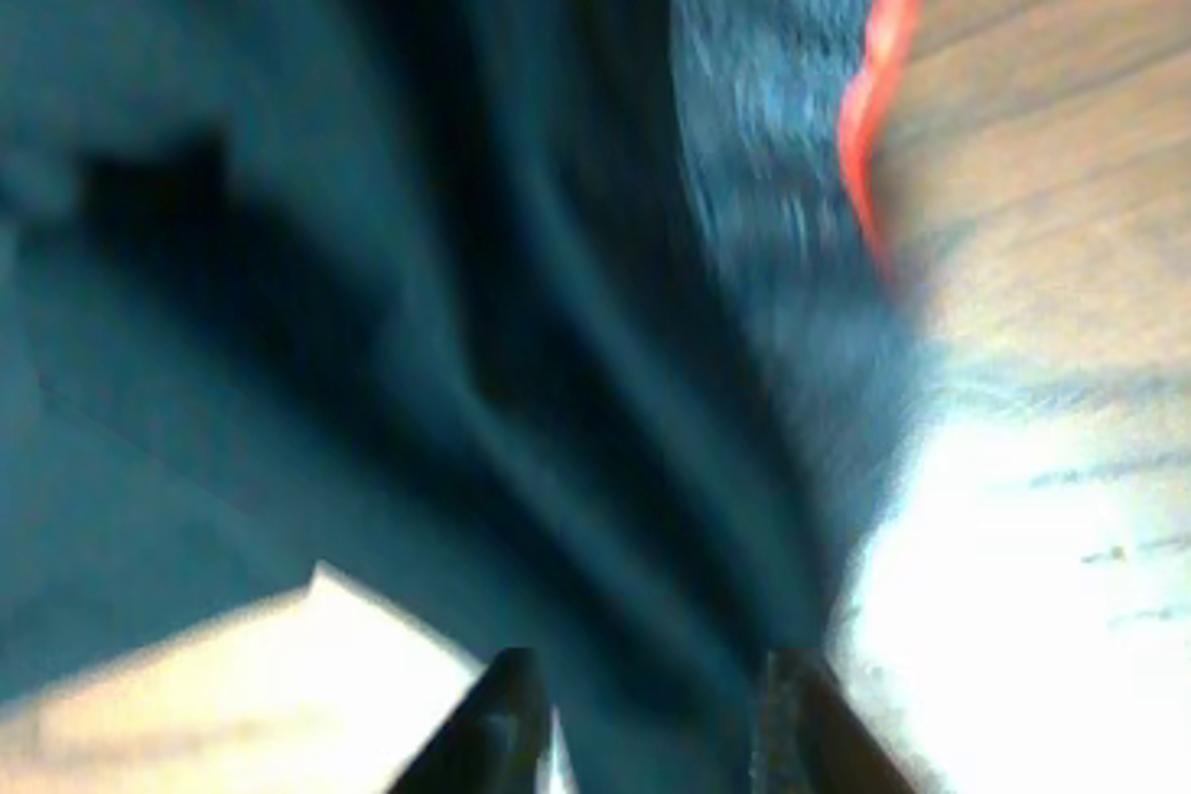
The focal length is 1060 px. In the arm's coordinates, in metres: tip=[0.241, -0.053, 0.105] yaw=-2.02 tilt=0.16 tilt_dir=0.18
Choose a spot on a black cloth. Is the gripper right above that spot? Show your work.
Black cloth: pixel (167, 265)
Where the gripper would land: (714, 350)
Error right in the picture ≈ -0.111 m
Error up in the picture ≈ 0.014 m
Picture right, in the arm's axes = (cos(yaw), sin(yaw)) = (cos(-2.02), sin(-2.02)) = (-0.434, -0.901)
Picture up, in the arm's axes = (-sin(yaw), cos(yaw)) = (0.901, -0.434)
Move = error right * picture right + error up * picture up = -0.111 * (-0.434, -0.901) + 0.014 * (0.901, -0.434) = (0.061, 0.094) m
New position = tip + move = (0.241, -0.053) + (0.061, 0.094) = (0.302, 0.041) m
Distance to move = sqrt(0.061^2 + 0.094^2) = 0.112 m
Lined up (within 0.02 m)? 0.112 >= 0.02, so no
